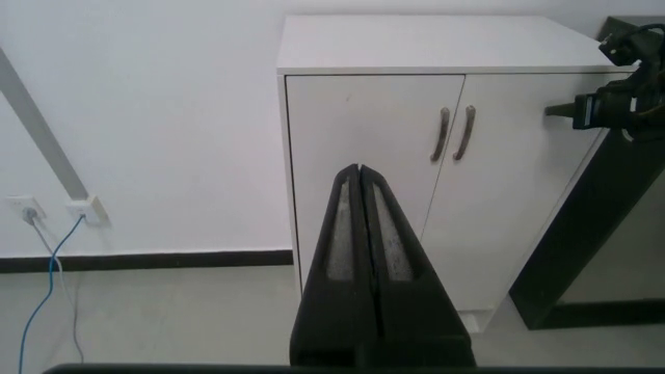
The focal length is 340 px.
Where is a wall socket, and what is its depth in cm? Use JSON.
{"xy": [88, 208], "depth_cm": 92.8}
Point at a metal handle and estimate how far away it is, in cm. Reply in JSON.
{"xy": [458, 155], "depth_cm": 56.0}
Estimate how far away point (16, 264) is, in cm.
108.6
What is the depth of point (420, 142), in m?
0.55
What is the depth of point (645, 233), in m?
0.76
